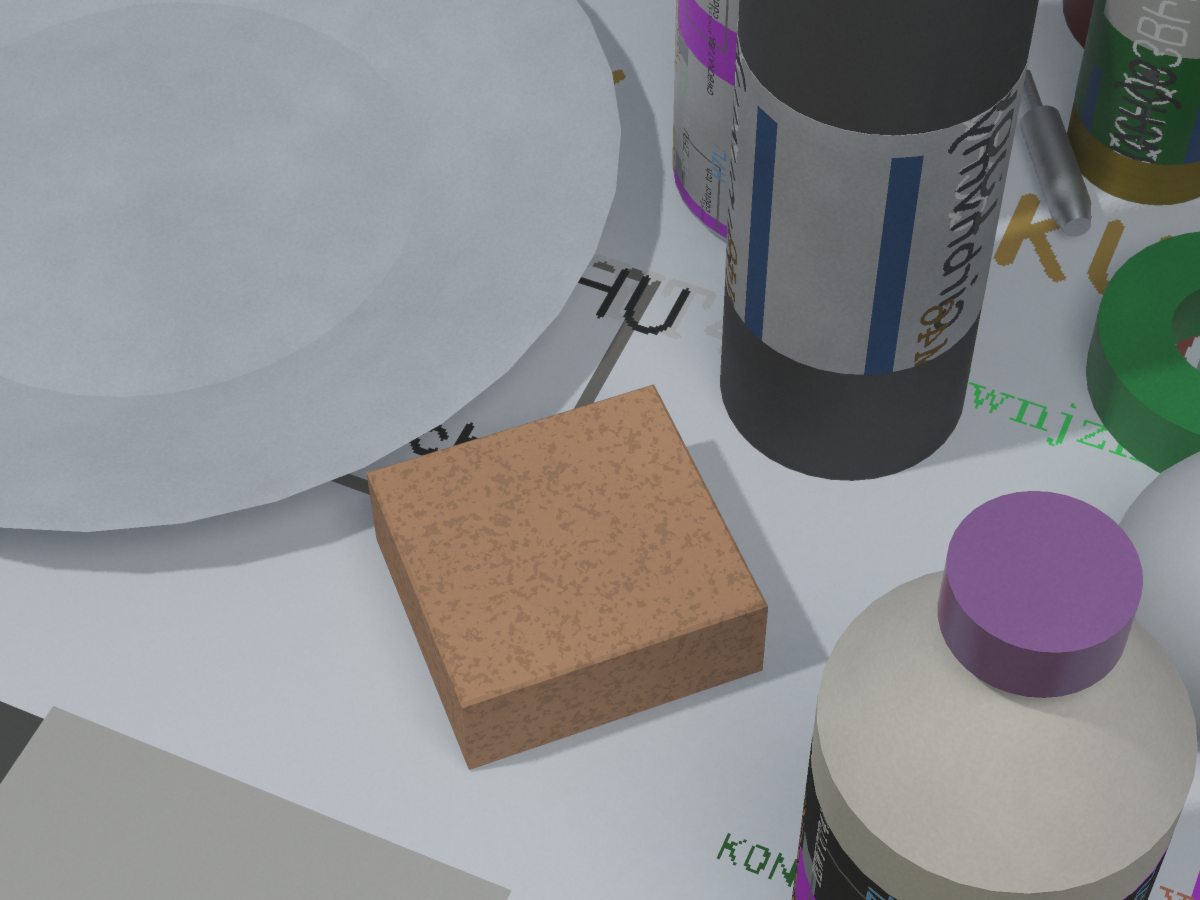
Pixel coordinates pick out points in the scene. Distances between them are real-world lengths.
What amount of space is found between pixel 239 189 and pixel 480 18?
82 millimetres

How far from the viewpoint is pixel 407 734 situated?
1.686 feet

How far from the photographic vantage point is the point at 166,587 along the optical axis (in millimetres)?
538

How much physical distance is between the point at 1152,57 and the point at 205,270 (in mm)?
240

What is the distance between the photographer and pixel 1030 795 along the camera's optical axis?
37.0cm

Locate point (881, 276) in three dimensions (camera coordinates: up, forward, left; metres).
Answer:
(0.037, 0.496, -0.060)

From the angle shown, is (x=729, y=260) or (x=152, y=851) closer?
(x=152, y=851)

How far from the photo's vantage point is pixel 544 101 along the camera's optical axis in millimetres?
610

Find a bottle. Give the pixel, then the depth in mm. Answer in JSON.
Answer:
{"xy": [1000, 724], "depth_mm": 366}

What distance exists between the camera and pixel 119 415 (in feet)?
1.837

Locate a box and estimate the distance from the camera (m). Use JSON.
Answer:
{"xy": [566, 574], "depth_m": 0.506}

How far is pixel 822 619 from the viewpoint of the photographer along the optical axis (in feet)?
1.742

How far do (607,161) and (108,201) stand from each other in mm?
130

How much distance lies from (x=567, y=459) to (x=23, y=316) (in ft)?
0.499

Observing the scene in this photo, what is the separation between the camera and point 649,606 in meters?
0.501

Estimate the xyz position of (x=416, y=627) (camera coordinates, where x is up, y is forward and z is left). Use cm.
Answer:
(-4.0, 52.1, 4.1)

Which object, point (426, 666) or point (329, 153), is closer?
point (426, 666)

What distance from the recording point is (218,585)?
53.8 cm

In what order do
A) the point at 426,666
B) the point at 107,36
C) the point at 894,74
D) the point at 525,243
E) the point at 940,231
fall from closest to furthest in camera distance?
1. the point at 894,74
2. the point at 940,231
3. the point at 426,666
4. the point at 525,243
5. the point at 107,36
